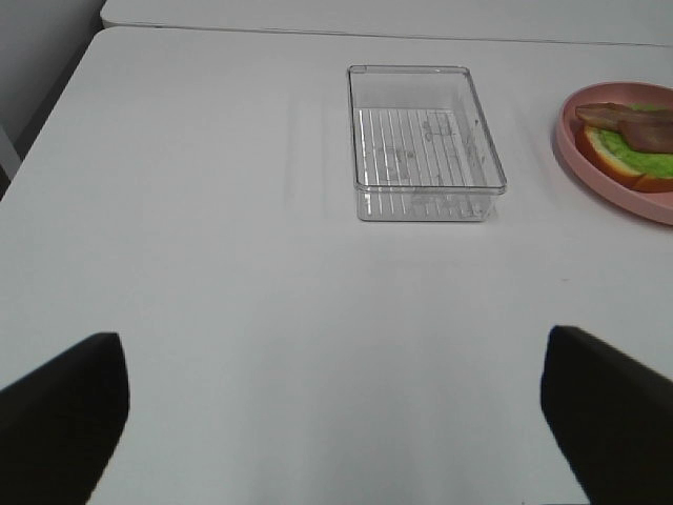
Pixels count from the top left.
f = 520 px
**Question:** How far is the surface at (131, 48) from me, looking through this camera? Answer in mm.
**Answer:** 650

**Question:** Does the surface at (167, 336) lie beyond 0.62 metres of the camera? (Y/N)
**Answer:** N

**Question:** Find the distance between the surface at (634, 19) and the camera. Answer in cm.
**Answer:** 75

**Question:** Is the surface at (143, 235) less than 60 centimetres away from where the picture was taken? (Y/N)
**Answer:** Y

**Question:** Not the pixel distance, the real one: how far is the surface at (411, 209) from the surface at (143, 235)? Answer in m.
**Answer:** 0.24

